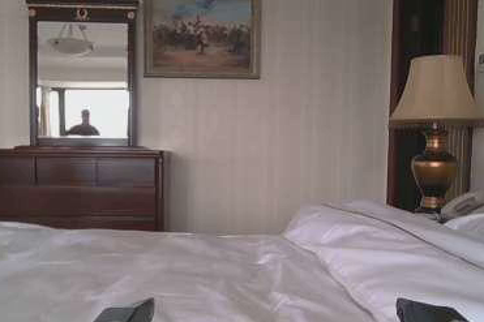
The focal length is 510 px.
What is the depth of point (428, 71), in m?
2.282
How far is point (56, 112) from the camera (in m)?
3.414
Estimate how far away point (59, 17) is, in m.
3.356
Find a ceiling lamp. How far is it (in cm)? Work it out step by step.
Location: (65, 43)
Edge pixels: (48, 39), (88, 39)
Size in pixels = 88 - 48 = 40 px
Actual size: about 25.6 cm
Depth = focal length * actual size / size in pixels = 510 * 25.6 / 40 = 326.4 cm
